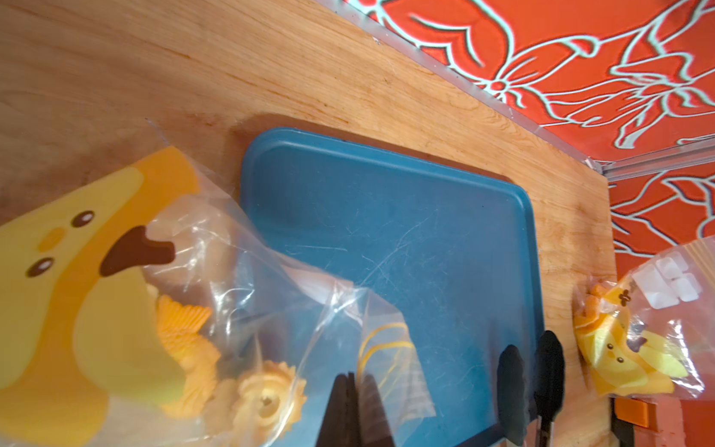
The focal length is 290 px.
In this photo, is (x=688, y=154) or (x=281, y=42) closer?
(x=281, y=42)

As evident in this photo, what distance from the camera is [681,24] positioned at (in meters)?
0.312

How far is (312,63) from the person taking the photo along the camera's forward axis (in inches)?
9.59

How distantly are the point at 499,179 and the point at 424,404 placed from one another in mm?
275

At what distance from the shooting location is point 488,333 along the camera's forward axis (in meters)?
0.323

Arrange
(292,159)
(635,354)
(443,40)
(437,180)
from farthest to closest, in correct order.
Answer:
(635,354) → (443,40) → (437,180) → (292,159)

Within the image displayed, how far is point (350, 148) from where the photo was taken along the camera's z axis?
244 mm

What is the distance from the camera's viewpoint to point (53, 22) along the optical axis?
156 mm

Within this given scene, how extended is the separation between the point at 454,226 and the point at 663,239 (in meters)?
0.604

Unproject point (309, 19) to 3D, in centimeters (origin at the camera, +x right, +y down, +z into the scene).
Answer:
(-4.1, -16.3, 24.7)

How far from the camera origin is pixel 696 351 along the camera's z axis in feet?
1.244

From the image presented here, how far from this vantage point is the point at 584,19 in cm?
31.1

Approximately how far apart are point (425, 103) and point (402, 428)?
0.297 metres

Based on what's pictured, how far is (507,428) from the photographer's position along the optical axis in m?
0.303

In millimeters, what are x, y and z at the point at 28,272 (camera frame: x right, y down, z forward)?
(-142, 20, 124)

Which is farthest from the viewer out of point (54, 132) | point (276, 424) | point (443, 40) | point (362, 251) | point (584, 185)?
point (584, 185)

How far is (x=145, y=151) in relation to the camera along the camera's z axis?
0.561 feet

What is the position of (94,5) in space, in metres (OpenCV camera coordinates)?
(-0.151, -0.117, 0.167)

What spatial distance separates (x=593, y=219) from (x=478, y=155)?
1.189ft

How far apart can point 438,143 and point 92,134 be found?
0.289 meters

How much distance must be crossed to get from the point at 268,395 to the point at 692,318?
54.6 cm

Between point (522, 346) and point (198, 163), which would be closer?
point (198, 163)

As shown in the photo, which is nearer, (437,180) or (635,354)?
(437,180)
